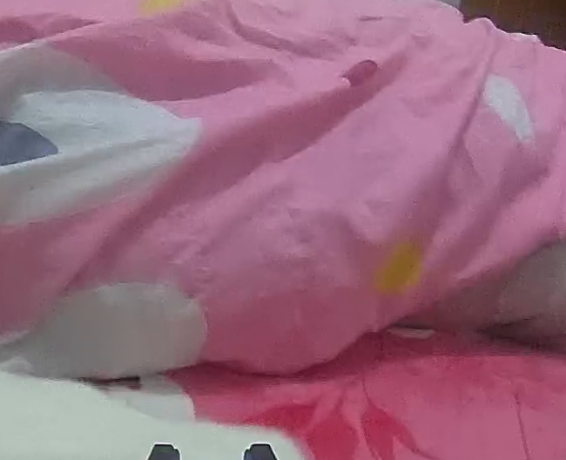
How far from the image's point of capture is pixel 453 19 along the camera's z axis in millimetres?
724

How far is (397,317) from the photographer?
568mm

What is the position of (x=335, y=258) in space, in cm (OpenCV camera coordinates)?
(4.0, 2.1, 48.8)

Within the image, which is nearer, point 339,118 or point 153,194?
point 153,194

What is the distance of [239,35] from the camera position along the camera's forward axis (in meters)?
0.54

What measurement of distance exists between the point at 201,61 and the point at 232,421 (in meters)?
0.27

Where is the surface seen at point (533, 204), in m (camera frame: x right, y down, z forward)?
(0.255, -0.031, 0.631)

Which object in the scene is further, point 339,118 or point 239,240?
point 339,118

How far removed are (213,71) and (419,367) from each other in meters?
0.32

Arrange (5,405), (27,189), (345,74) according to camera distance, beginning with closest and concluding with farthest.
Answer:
(5,405)
(27,189)
(345,74)

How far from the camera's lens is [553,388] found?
0.60 metres

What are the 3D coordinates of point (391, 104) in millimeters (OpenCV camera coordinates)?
(100, -115, 583)

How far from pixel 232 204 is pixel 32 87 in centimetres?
16.5

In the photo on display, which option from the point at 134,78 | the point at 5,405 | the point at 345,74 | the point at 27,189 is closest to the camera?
the point at 5,405

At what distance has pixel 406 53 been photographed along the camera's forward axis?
2.056 ft

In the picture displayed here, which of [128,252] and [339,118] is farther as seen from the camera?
[339,118]

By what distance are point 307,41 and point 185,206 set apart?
0.23 metres

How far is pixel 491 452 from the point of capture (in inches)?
18.08

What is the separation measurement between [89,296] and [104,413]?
12.3 cm

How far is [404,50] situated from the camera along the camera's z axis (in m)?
0.63

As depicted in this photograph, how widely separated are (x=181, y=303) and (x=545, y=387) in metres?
0.39

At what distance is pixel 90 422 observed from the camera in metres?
0.29

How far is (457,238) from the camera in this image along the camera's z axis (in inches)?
22.97
